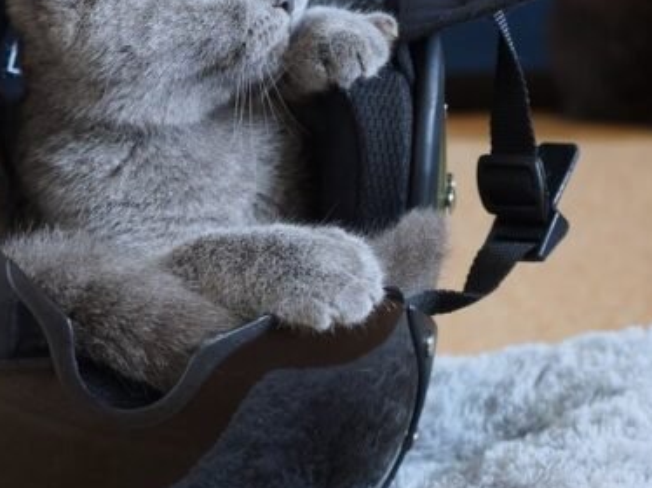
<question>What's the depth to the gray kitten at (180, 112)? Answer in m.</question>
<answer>0.859 meters.</answer>
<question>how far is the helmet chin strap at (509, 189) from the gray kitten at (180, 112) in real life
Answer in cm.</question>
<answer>12.7 centimeters.</answer>
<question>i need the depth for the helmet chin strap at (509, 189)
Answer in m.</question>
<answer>0.852 meters.</answer>
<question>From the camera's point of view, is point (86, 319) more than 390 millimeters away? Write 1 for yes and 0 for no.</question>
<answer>1</answer>
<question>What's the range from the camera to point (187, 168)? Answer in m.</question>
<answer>0.861 meters.</answer>
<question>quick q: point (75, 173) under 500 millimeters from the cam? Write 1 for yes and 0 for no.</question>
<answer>0</answer>
